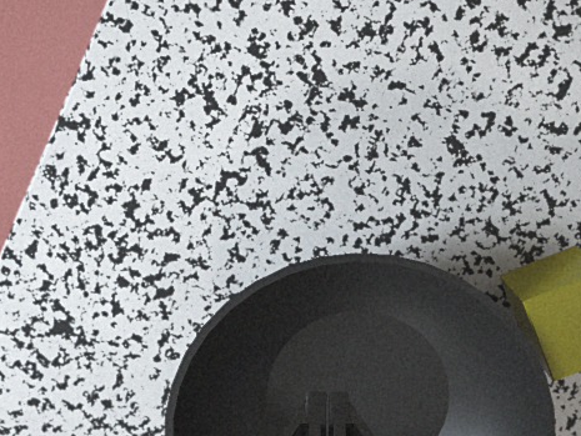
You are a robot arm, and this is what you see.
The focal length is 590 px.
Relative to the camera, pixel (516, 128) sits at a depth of 9 inches.
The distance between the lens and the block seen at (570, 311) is 8 inches.
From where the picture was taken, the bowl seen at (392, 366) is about 9 inches away.
